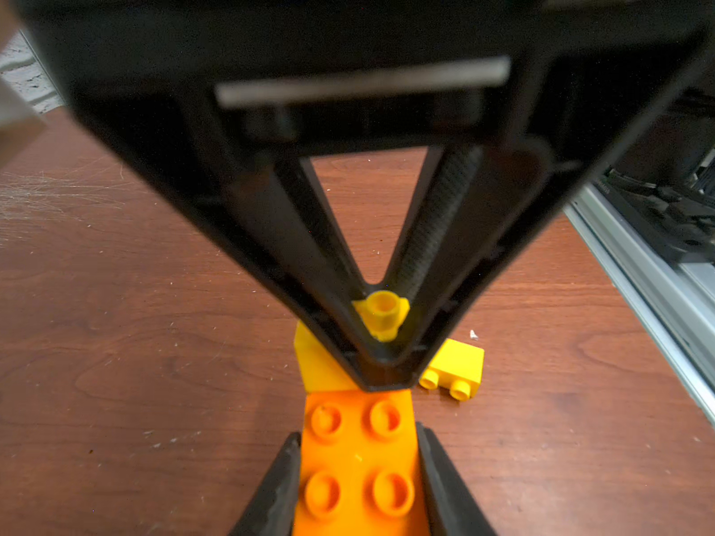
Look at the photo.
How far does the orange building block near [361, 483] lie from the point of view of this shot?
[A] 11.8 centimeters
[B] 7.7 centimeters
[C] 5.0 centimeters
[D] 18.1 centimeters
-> [B] 7.7 centimeters
